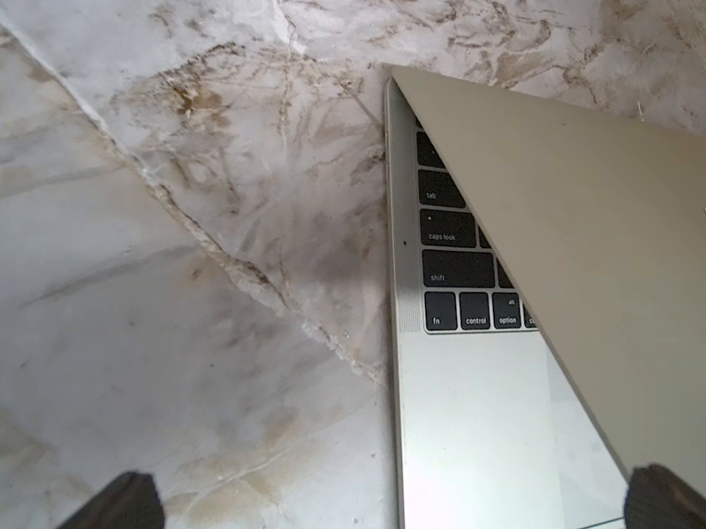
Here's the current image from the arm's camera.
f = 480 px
tool tip to the black keys at (448, 261) - 141mm.
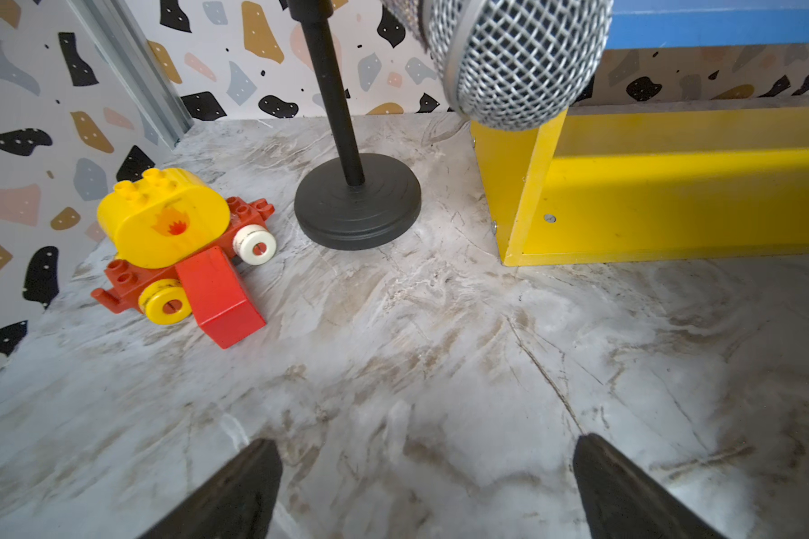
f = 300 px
tool tip to the black stand at (357, 205) - 200mm.
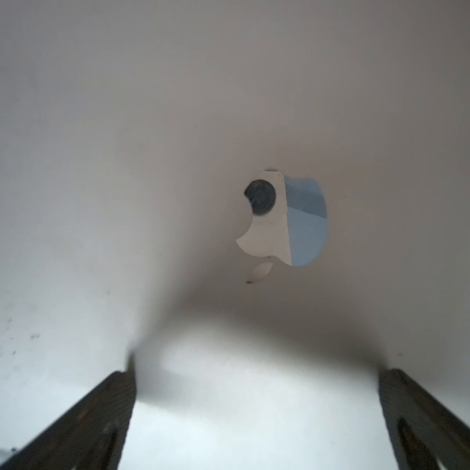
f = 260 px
tool tip to the apple logo at (282, 219) - 56mm.
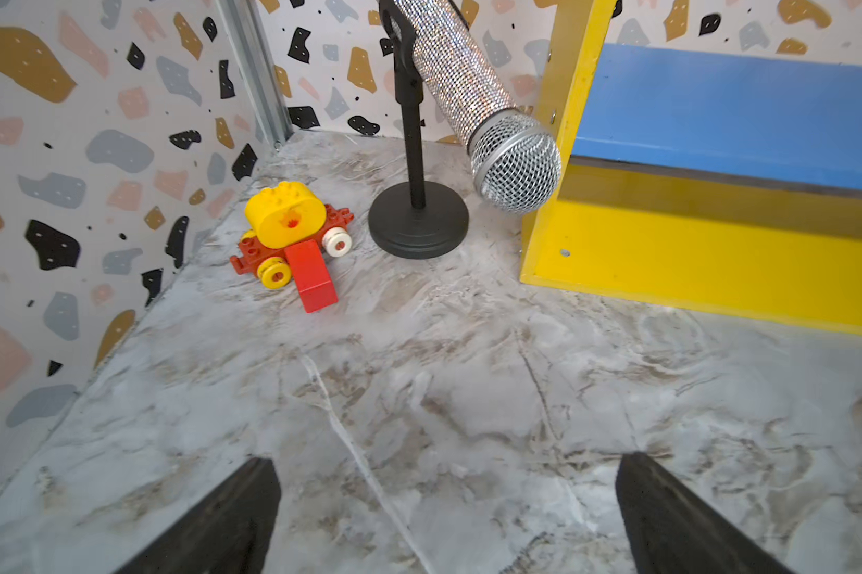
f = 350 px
tool tip to the glittery microphone at (457, 59) - 201mm.
